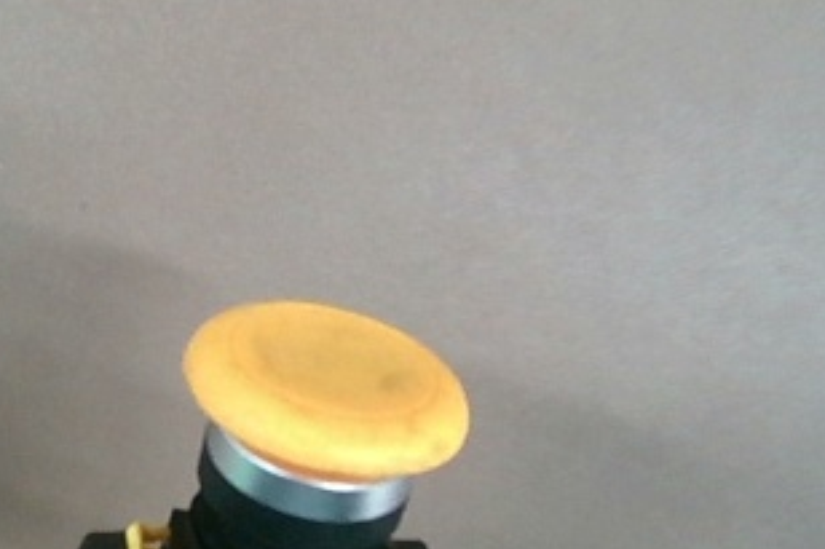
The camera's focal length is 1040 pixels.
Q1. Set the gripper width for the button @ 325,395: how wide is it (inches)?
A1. Somewhere near 1.4 inches.

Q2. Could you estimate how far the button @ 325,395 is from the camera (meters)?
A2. Around 0.127 meters.

